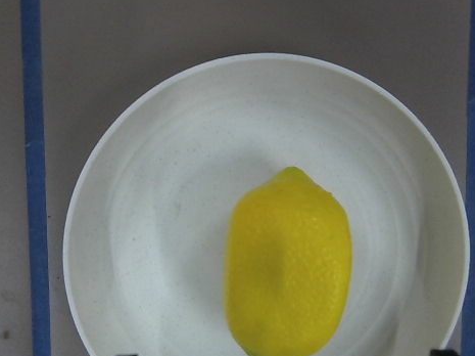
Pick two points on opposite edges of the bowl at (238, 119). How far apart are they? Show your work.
True size ≈ 19.5 cm
Edge pixels: (63, 245), (468, 245)
Apparent size = 468 − 63 = 405 px
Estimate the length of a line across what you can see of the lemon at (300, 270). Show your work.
True size ≈ 5.3 cm
Edge pixels: (226, 268), (351, 273)
Apparent size = √((351 − 226)² + (273 − 268)²) = 125 px
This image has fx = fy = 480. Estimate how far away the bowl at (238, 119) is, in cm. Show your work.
Distance = focal length × true size ÷ apparent size = 480 × 19.5 ÷ 405 = 23.1 cm
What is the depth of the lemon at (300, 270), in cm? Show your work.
Distance = focal length × true size ÷ apparent size = 480 × 5.3 ÷ 125 = 20.4 cm
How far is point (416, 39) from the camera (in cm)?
24.7
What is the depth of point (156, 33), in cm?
24.4
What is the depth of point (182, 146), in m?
0.24
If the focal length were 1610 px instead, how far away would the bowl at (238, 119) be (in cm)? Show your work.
Distance = focal length × true size ÷ apparent size = 1610 × 19.5 ÷ 405 = 77.5 cm
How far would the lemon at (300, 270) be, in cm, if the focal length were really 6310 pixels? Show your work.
Distance = focal length × true size ÷ apparent size = 6310 × 5.3 ÷ 125 = 267.5 cm
